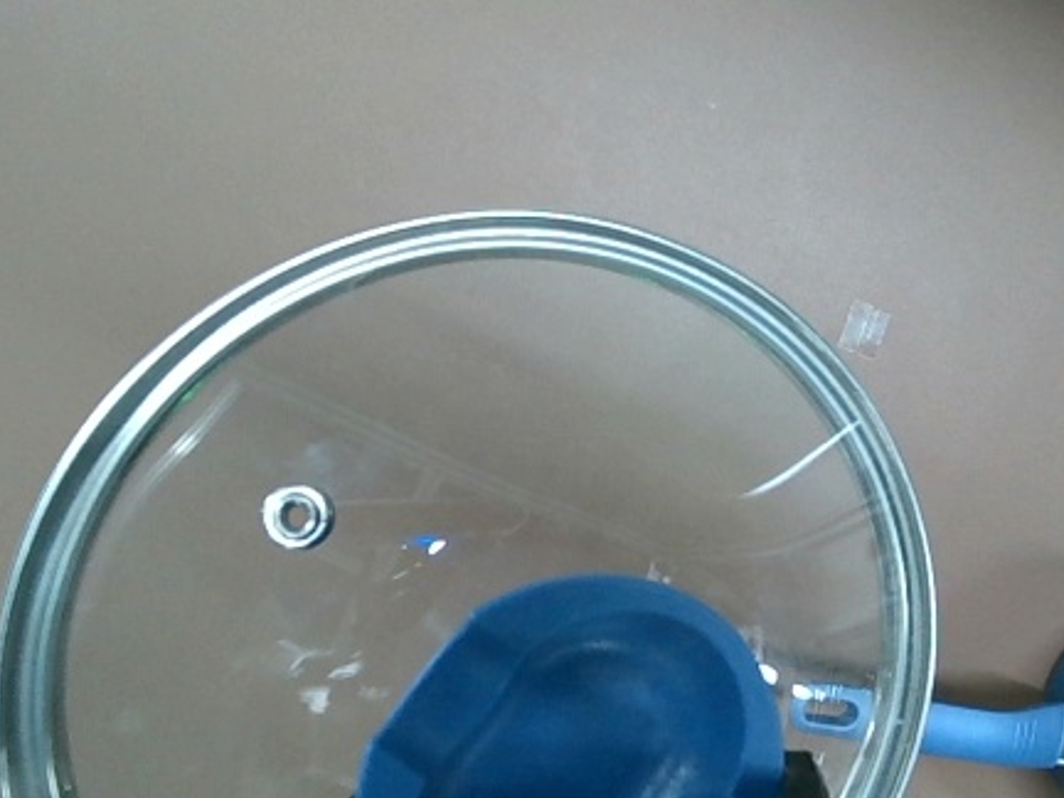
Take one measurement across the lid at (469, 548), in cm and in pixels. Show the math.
Actual size ~ 17.5 cm
Opposite edges: (7, 592), (914, 507)
Apparent size = sqrt((914 - 7)**2 + (592 - 507)**2) = 911 px
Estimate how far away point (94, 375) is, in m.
0.57
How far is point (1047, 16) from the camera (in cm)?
54.9
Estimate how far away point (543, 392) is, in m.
0.49
